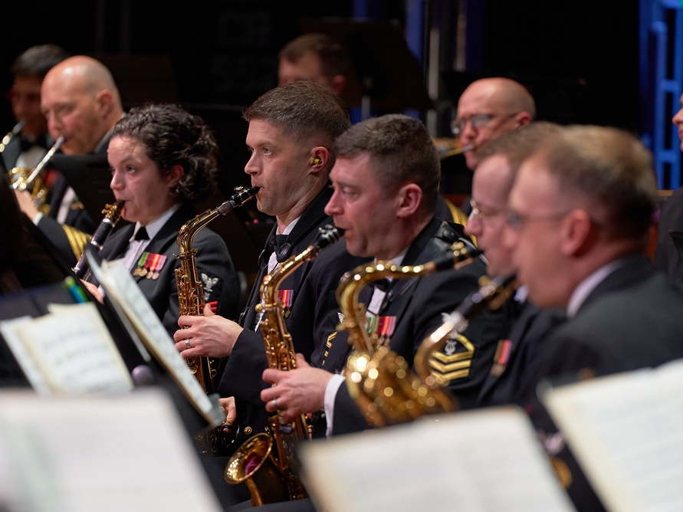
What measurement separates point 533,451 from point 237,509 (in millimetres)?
2826

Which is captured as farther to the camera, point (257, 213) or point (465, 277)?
point (257, 213)

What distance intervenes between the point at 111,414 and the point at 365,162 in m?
2.84

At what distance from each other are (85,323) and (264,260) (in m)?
3.03

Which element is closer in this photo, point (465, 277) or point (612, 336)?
point (612, 336)

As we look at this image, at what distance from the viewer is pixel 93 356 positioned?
3961mm

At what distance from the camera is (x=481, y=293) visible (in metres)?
4.47

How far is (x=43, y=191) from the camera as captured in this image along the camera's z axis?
10.8 meters

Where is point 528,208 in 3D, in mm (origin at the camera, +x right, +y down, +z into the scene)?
(386, -97, 4063)

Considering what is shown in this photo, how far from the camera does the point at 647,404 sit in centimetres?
329

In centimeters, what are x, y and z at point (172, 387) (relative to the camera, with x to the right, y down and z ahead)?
(-38, 30, 445)

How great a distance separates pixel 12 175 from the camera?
422 inches

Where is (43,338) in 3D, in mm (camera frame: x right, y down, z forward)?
(-595, 164, 3923)

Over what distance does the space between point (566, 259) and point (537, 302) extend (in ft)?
0.53

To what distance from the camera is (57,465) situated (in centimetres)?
297

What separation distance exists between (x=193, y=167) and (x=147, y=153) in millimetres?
210

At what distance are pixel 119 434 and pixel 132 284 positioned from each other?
1753 mm

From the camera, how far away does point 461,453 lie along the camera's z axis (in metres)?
2.93

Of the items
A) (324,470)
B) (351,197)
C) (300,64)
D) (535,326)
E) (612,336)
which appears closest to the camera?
(324,470)

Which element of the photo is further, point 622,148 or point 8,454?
point 622,148

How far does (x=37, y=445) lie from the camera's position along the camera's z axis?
297 cm

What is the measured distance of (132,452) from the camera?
3.06m

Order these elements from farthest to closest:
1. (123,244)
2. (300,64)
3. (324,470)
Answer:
(300,64) > (123,244) > (324,470)
